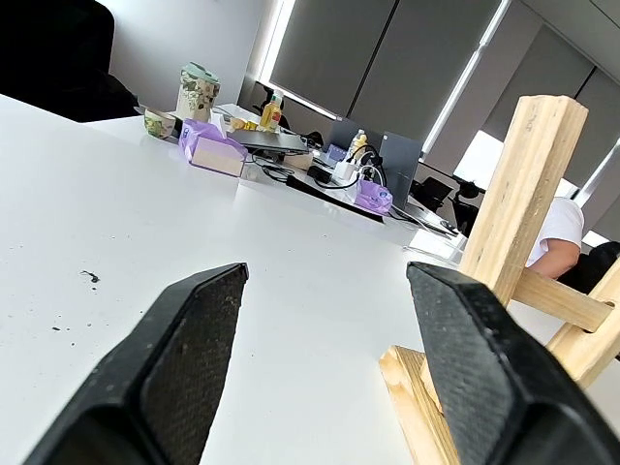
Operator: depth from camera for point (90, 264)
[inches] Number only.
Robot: 8.9
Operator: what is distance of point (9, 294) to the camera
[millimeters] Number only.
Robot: 176
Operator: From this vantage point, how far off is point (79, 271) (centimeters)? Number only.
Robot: 21.6
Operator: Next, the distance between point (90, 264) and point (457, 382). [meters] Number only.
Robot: 0.262
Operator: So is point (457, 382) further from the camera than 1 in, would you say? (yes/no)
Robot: yes
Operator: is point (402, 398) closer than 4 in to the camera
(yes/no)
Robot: no
